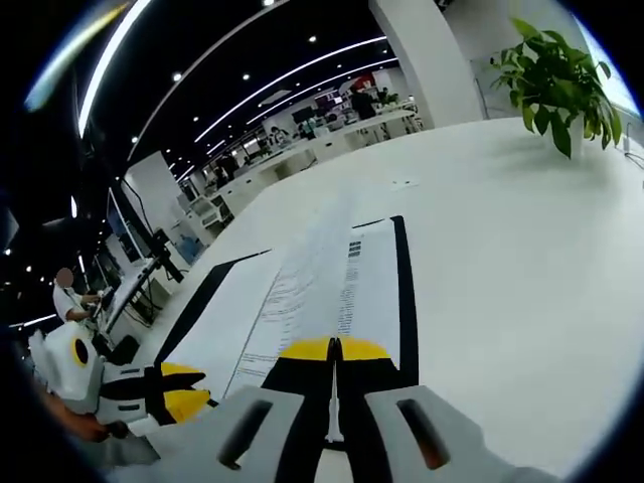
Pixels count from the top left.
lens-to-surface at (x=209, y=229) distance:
307.4 cm
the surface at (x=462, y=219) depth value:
26.0 cm
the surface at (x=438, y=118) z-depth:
194.7 cm
